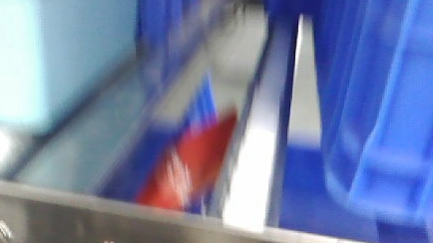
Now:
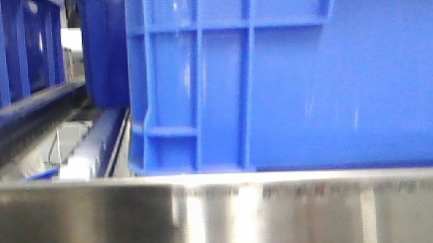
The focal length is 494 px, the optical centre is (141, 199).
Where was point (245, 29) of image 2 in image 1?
out of view
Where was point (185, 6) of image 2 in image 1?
out of view
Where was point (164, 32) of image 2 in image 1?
[423, 46]
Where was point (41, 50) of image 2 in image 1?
out of view
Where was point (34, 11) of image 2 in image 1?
out of view
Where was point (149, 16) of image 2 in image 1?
[409, 24]
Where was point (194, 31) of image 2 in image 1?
out of view
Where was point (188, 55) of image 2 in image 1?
out of view
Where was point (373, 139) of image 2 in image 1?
out of view
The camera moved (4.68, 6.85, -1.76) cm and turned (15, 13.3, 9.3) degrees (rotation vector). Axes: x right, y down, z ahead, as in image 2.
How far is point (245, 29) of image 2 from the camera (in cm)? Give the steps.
Same point in image 1: out of view, so can't triangulate
Estimated depth ~ 25.6 cm
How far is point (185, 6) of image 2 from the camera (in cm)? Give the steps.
Same point in image 1: out of view, so can't triangulate
Estimated depth ~ 25.5 cm
